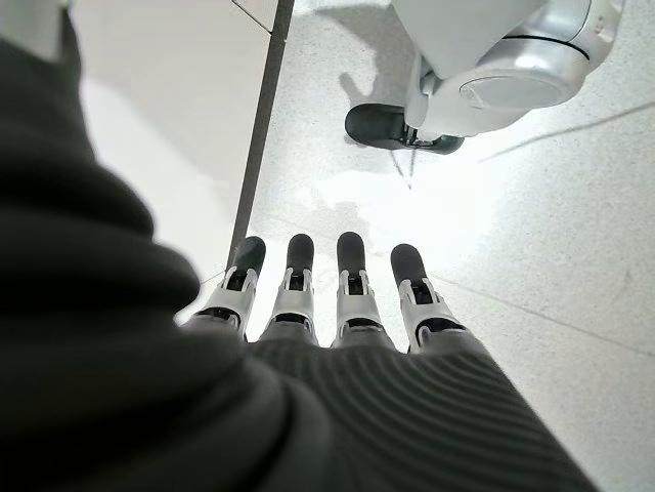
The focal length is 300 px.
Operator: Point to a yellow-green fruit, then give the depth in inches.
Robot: can't see any yellow-green fruit
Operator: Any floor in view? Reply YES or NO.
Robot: YES
